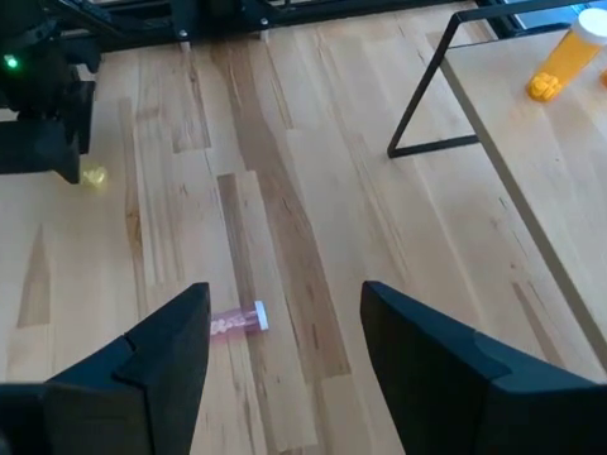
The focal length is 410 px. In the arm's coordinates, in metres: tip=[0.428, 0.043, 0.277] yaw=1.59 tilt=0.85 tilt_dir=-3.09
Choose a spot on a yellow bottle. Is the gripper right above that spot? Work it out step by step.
Yellow bottle: at (594, 32)
Where the gripper would land: (275, 399)
Gap right in the image ≈ 0.205 m
Gap up in the image ≈ 0.197 m
Image right, in the arm's axes = (cos(yaw), sin(yaw)) = (cos(1.59), sin(1.59)) = (-0.019, 1.000)
Image up, in the arm's axes = (-sin(yaw), cos(yaw)) = (-1.000, -0.019)
Move = gap right · image right + gap up · image up = 0.205 · (-0.019, 1.000) + 0.197 · (-1.000, -0.019) = (-0.201, 0.201) m
Target = tip + move = (0.428, 0.043) + (-0.201, 0.201) = (0.227, 0.244) m
Length of the move = √((-0.201)² + 0.201²) = 0.284 m
Lined up (within 0.02 m)? 0.284 ≥ 0.02, so no
